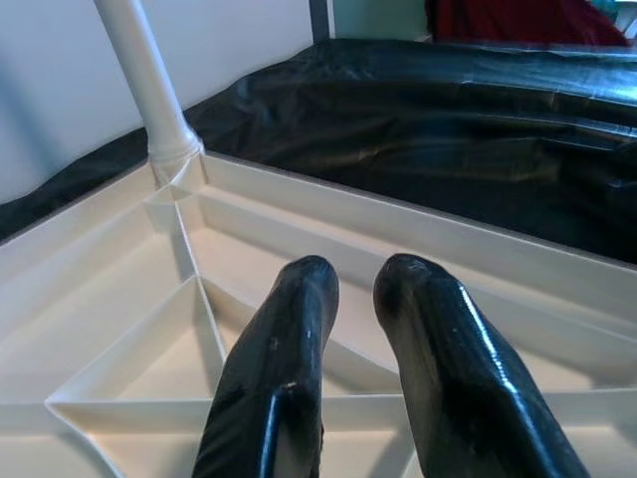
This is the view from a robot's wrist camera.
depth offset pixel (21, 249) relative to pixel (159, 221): -5 cm
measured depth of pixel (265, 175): 31 cm
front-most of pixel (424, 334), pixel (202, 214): pixel (424, 334)
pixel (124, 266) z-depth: 28 cm
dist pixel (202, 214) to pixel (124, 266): 7 cm
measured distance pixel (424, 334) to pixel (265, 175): 25 cm
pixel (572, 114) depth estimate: 47 cm
